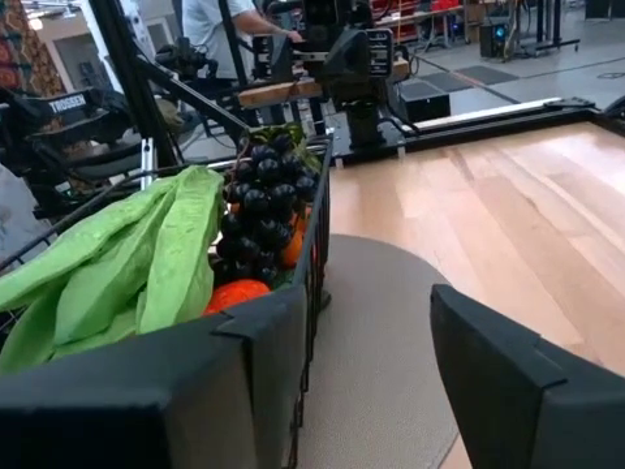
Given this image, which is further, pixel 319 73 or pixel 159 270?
pixel 319 73

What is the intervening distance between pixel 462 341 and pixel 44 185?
3.023 ft

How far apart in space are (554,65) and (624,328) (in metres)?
5.183

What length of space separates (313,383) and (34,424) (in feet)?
0.936

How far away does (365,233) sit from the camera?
1.626 ft

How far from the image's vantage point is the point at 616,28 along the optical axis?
495.4 cm

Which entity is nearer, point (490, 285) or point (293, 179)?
point (293, 179)

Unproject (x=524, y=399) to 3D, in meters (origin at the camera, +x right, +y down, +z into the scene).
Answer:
(0.032, 0.025, 0.062)

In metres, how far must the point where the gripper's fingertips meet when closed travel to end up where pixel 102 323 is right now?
0.131

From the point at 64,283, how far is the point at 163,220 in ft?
0.255

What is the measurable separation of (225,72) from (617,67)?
3.912 meters

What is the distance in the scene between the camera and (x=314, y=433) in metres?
0.268

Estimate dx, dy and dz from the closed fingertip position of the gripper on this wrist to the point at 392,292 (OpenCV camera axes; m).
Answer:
(0.057, 0.034, 0.274)

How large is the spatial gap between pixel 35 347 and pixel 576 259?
15.56 inches

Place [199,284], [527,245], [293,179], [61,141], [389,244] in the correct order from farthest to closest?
[61,141], [389,244], [527,245], [293,179], [199,284]

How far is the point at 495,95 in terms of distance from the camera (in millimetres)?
4004

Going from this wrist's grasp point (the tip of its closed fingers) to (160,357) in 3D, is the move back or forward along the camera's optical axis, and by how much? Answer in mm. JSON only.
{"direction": "back", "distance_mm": 53}

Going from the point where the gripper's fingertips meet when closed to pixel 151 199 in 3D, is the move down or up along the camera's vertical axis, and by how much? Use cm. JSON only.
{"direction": "up", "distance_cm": 4.1}

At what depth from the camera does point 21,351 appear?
6.92 inches

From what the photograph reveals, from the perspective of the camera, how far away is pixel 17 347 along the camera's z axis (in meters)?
0.176

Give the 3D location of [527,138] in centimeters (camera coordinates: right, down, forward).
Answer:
(34.7, -15.4, 66.1)

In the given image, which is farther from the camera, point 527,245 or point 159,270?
point 527,245

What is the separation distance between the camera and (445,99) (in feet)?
7.882

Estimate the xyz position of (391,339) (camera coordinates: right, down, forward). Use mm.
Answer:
(62, 82, 329)

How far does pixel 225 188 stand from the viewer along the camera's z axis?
13.02 inches

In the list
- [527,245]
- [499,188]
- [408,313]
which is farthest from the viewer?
[499,188]

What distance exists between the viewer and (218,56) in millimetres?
2171
